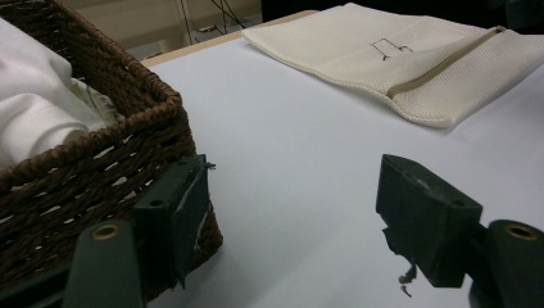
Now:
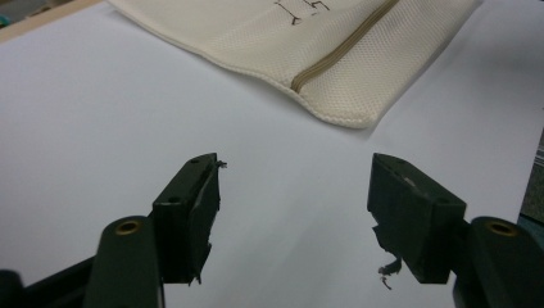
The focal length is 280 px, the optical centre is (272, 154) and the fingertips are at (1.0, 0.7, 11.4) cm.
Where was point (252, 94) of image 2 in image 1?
[354, 100]
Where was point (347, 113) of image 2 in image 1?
[431, 114]
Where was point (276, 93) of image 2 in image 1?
[373, 101]
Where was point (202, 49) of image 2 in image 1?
[315, 69]
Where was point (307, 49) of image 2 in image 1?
[399, 72]
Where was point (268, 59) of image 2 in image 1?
[368, 77]
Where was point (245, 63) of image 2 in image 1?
[350, 79]
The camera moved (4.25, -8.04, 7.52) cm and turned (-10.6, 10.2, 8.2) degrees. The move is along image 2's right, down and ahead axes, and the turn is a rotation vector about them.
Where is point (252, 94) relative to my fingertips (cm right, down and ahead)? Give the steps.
In image 1: (354, 100)
Lens distortion: small
Without the rotation = (354, 100) rotated by (10.6, -10.2, -8.2) degrees = (293, 38)
Disparity in y = 38 - 94 = -56 px
Pixels from centre = 38 - 154 = -116 px
Depth = (focal length * move down - pixels from centre * move ahead) / disparity = (280 * (-8.04) - (-116) * 7.52) / (-56) = (-2251.2 - (-872.32)) / (-56) = -1378.88 / (-56) = 24.6 cm
Right of the camera = (x - centre x) * depth / focal length = (252 - 272) * 24.6 / 280 = -1.8 cm
Down from the camera = (y - centre y) * depth / focal length = (94 - 154) * 24.6 / 280 = -5.3 cm
Offset = (right, down, depth) - fingertips = (-1.8, -5.3, 24.6) - (1.0, 0.7, 11.4) = (-2.8, -6.0, 13.2) cm
Between the fingers? no
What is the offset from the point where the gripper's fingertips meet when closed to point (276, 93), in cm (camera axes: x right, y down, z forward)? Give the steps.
In image 1: (373, 101)
Lens distortion: small
Without the rotation = (373, 101) rotated by (10.6, -10.2, -8.2) degrees = (311, 38)
Disparity in y = 38 - 93 = -55 px
Pixels from centre = 38 - 154 = -116 px
Depth = (focal length * move down - pixels from centre * move ahead) / disparity = (280 * (-8.04) - (-116) * 7.52) / (-55) = (-2251.2 - (-872.32)) / (-55) = -1378.88 / (-55) = 25.1 cm
Right of the camera = (x - centre x) * depth / focal length = (276 - 272) * 25.1 / 280 = 0.4 cm
Down from the camera = (y - centre y) * depth / focal length = (93 - 154) * 25.1 / 280 = -5.5 cm
Offset = (right, down, depth) - fingertips = (0.4, -5.5, 25.1) - (1.0, 0.7, 11.4) = (-0.6, -6.2, 13.7) cm
Between the fingers? no
